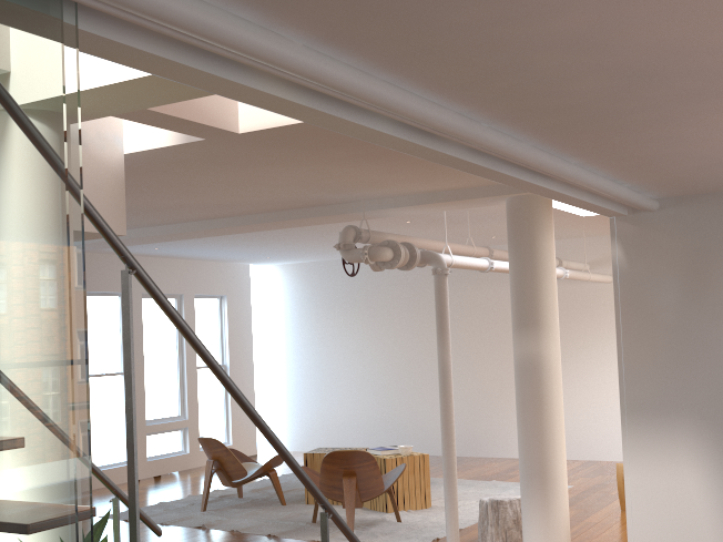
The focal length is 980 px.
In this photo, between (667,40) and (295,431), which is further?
(295,431)

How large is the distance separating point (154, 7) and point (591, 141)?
7.24 ft

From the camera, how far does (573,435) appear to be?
1258cm

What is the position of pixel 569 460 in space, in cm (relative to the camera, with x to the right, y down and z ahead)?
(261, 239, 1253)

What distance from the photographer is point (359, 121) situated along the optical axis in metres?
2.75

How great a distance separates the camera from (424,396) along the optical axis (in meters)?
13.6

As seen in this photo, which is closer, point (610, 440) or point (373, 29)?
point (373, 29)

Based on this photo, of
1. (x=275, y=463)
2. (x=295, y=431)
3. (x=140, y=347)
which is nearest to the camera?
(x=275, y=463)

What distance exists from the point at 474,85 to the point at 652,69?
46cm

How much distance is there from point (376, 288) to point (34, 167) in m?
12.4

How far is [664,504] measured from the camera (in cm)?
527

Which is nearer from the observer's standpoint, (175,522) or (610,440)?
(175,522)

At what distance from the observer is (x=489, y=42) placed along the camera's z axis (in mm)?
2307

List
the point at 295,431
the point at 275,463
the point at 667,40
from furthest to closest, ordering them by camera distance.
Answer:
the point at 295,431 > the point at 275,463 > the point at 667,40

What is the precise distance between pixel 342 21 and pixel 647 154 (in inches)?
86.6

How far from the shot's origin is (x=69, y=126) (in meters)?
1.67

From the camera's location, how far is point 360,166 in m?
6.00

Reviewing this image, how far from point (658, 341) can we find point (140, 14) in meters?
4.15

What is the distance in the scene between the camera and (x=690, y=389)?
5.24m

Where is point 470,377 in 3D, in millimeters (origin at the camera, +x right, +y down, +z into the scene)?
(1456, 1427, 13258)

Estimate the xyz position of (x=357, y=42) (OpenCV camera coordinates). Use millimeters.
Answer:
(-10, -518, 2246)

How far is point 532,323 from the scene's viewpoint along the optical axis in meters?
6.97

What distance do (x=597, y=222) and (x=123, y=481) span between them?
6.33m
